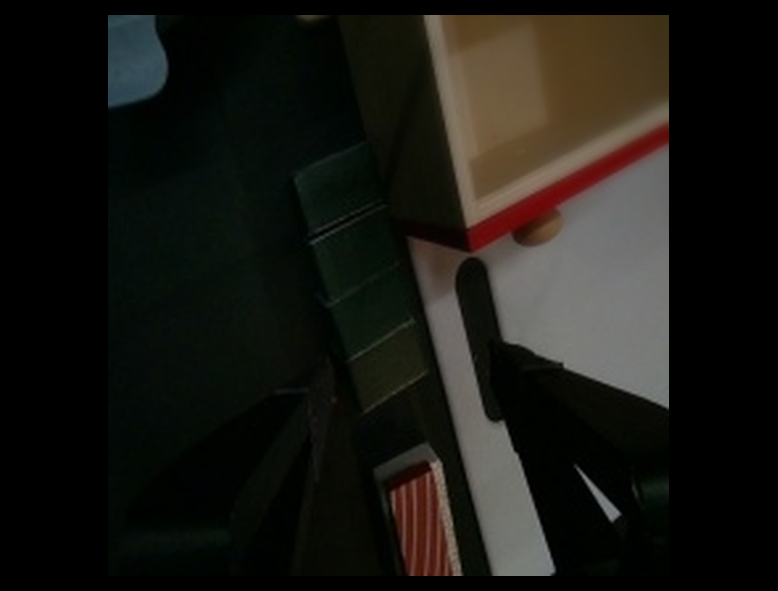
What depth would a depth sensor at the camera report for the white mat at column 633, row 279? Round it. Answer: Around 26 cm.
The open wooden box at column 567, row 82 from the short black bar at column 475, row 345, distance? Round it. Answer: Around 11 cm.
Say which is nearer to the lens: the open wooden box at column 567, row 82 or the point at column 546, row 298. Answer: The open wooden box at column 567, row 82.
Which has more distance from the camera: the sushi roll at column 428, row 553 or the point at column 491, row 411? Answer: The point at column 491, row 411.
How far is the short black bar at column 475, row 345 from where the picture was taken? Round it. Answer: Around 24 cm.
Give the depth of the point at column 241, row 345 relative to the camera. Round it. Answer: Around 20 cm.
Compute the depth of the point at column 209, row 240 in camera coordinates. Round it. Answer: Around 19 cm.
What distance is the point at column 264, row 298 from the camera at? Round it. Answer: Around 20 cm.
